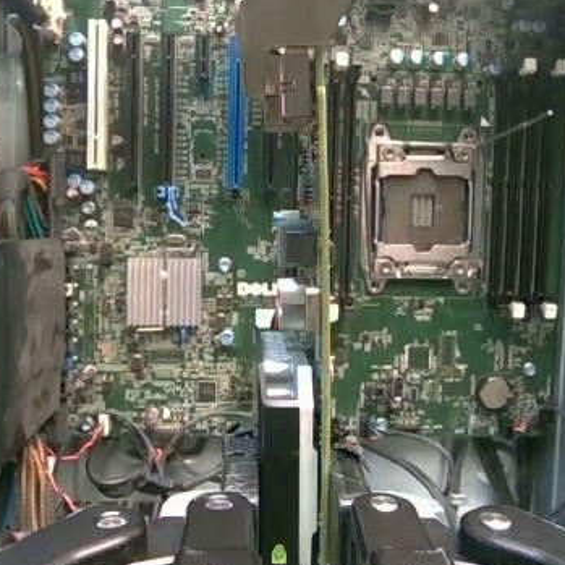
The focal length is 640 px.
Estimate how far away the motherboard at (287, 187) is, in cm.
38.8
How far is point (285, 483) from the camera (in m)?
0.118
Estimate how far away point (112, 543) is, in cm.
9.2
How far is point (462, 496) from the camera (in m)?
0.419
